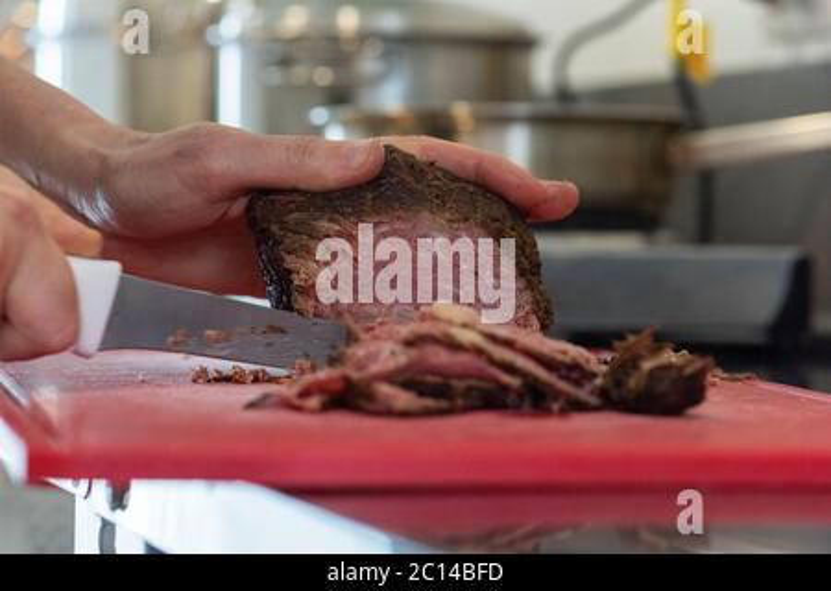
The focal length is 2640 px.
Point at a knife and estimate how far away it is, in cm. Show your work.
Location: (191, 320)
Edge pixels: (80, 301), (338, 346)
Size in pixels = √((338 − 80)² + (346 − 301)²) = 262 px
Real size ≈ 10.0 cm
Depth = focal length × real size / size in pixels = 2640 × 10.0 / 262 = 100.8 cm
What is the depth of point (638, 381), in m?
0.916
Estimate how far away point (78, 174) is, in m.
1.222
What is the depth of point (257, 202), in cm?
113.5
